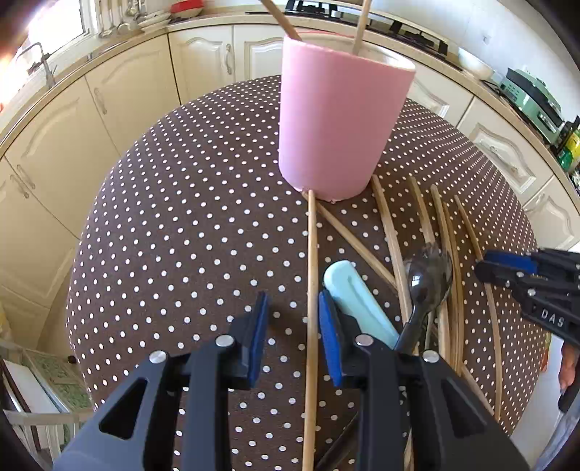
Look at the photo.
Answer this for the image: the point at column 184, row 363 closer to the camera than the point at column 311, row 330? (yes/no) yes
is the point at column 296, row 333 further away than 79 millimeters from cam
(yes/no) yes
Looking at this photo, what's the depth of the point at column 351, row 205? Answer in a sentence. I'd say 170 millimeters.
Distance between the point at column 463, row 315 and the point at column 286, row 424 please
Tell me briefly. approx 155 millimeters
